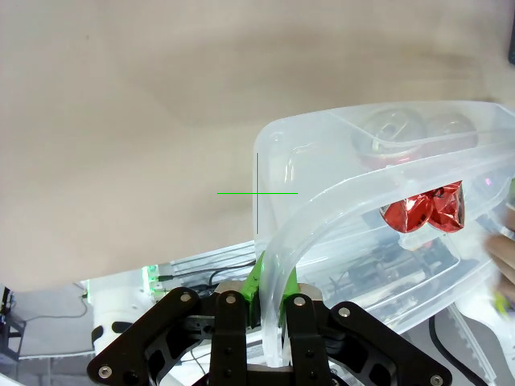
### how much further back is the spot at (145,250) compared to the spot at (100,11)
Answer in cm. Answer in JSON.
{"answer_cm": 21.0}

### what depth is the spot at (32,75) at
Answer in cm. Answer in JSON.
{"answer_cm": 20.1}

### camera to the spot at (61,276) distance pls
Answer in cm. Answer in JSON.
{"answer_cm": 38.7}

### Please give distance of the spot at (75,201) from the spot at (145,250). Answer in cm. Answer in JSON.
{"answer_cm": 13.1}

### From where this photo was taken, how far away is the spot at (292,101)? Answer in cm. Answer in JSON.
{"answer_cm": 31.1}

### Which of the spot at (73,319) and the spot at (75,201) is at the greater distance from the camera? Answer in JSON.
{"answer": "spot at (73,319)"}

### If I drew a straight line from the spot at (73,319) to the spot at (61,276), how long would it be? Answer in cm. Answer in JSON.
{"answer_cm": 217.6}

